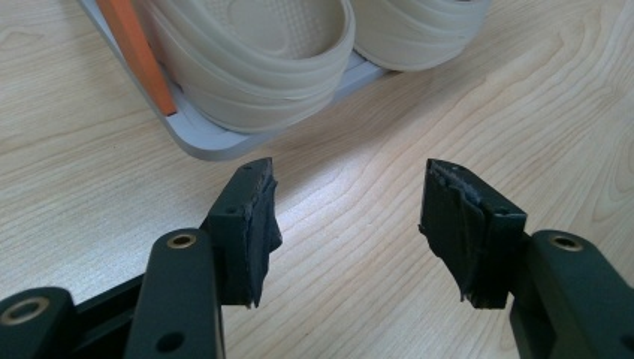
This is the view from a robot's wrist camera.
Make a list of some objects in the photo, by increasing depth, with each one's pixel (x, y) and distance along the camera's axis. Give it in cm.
- beige plastic shoe: [248, 66]; 13.1 cm
- orange wooden stick: [120, 15]; 13.3 cm
- gray tray: [201, 138]; 16.3 cm
- beige plastic shoe: [394, 35]; 19.0 cm

